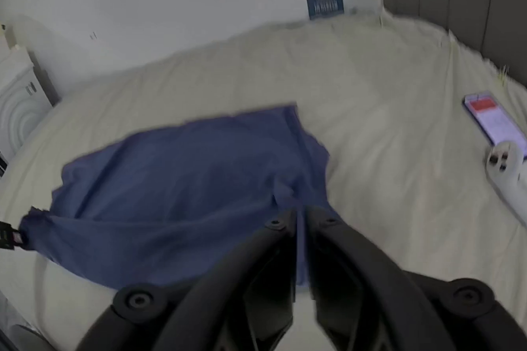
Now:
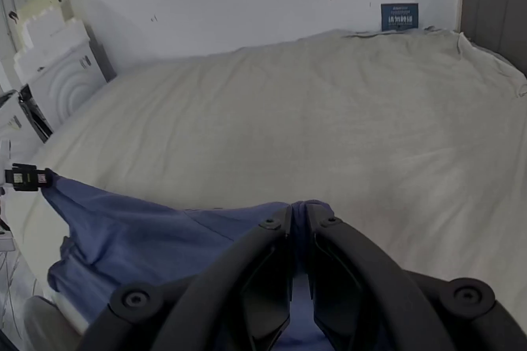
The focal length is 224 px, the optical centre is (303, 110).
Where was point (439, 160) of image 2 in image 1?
[365, 107]
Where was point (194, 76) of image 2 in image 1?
[134, 84]
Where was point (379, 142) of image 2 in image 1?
[307, 102]
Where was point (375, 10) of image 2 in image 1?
[301, 1]
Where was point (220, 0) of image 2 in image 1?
[153, 9]
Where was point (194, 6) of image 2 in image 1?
[129, 18]
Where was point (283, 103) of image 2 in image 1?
[217, 89]
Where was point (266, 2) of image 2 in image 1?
[197, 5]
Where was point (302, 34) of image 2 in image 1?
[233, 33]
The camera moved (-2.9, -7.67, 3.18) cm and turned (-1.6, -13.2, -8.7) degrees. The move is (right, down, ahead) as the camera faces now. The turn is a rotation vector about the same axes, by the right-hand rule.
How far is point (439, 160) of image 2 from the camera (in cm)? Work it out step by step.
Match in image 1: (365, 107)
Lens distortion: too large to triangulate
Estimated depth: about 33.1 cm
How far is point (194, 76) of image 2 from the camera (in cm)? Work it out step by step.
Match in image 1: (134, 84)
Lens distortion: too large to triangulate
Estimated depth: about 82.6 cm
